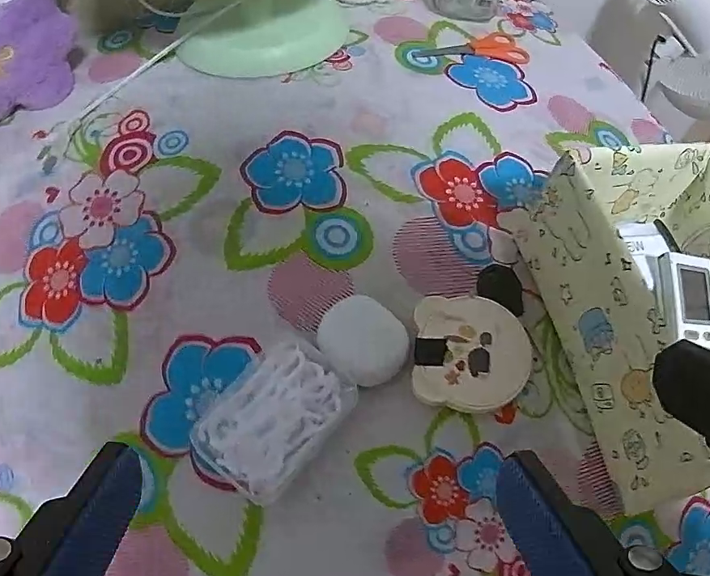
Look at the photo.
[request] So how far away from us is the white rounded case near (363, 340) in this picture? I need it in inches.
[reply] 11.2
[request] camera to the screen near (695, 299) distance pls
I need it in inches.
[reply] 10.9
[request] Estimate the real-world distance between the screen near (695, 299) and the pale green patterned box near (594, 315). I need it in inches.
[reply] 3.7
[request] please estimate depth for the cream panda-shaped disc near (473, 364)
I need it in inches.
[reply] 11.4
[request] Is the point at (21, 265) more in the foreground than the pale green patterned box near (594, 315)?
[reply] no
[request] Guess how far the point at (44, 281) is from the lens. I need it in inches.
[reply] 12.0
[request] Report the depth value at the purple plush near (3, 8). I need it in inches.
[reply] 11.6
